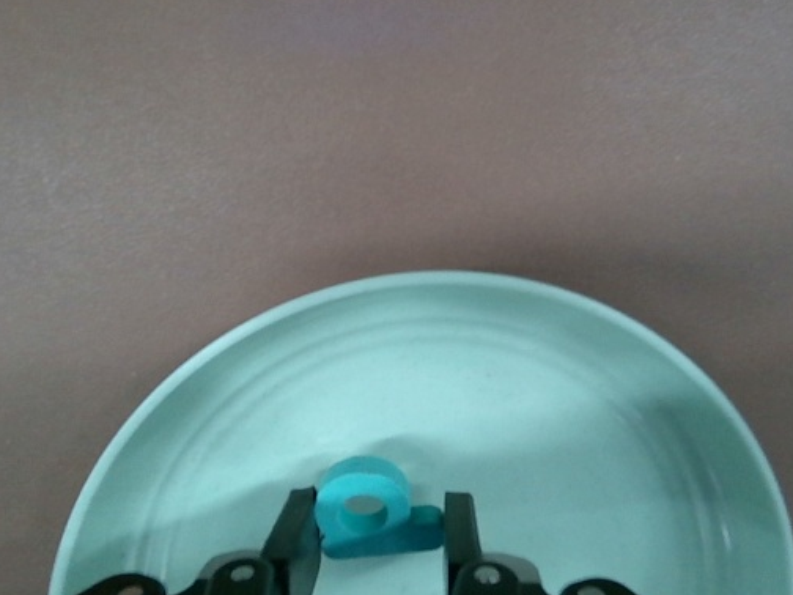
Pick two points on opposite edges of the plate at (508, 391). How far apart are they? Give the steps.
True span: about 16.9 cm
Edges: (125, 424), (779, 494)
Apparent span = sqrt((779 - 125)^2 + (494 - 424)^2) = 658 px
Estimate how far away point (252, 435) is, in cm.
16.9
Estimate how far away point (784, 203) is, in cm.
18.2
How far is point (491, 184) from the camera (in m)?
0.175
